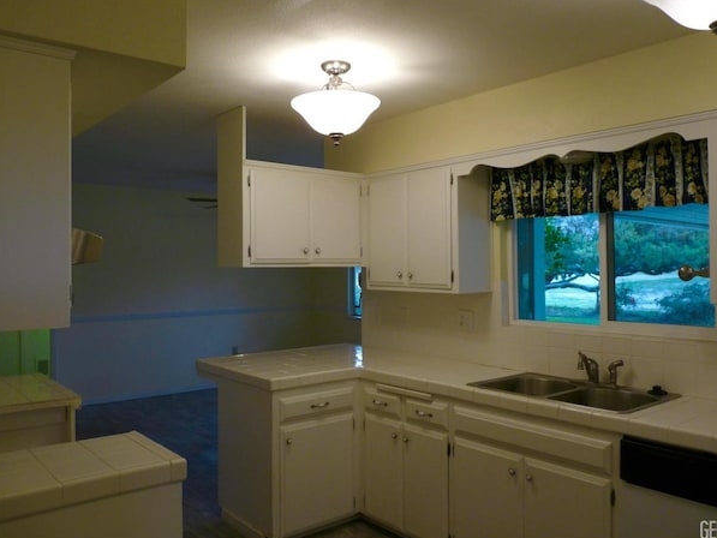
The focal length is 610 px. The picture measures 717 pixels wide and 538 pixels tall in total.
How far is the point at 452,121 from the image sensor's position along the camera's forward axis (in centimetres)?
347

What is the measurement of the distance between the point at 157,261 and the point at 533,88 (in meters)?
5.27

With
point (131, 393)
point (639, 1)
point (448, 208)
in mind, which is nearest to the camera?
point (639, 1)

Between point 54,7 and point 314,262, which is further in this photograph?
point 314,262

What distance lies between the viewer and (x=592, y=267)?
3.13 metres

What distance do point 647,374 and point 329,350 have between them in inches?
78.4

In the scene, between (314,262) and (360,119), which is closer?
(360,119)

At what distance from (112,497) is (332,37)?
186cm

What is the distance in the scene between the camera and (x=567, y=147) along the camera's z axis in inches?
114

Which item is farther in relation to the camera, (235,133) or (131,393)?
(131,393)

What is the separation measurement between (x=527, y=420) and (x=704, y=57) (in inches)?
65.1

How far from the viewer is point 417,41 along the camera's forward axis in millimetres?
2522

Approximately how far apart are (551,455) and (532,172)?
4.91 feet

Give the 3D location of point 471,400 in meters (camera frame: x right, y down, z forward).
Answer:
(0.52, 0.61, 2.80)

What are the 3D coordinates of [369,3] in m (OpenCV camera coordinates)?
(0.04, -0.94, 2.15)

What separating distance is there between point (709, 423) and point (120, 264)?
6.18 m

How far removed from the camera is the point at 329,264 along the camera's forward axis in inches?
147

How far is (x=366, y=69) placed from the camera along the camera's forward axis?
2863mm

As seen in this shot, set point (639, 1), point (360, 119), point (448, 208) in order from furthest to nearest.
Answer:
point (448, 208), point (360, 119), point (639, 1)

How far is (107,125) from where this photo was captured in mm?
4115

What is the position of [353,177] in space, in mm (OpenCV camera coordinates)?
(-31, -590, 3892)

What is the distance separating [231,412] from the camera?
3425 mm

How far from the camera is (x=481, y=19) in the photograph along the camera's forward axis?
2.30 m
